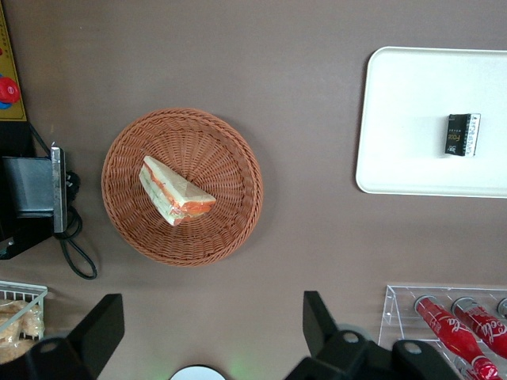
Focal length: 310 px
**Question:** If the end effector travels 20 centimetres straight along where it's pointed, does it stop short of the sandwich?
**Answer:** yes

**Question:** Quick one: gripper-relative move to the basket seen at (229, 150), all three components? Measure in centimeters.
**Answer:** 3 centimetres left, then 6 centimetres up, then 43 centimetres forward

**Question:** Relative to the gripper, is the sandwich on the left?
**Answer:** yes

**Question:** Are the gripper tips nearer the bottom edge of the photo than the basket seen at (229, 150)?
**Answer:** yes

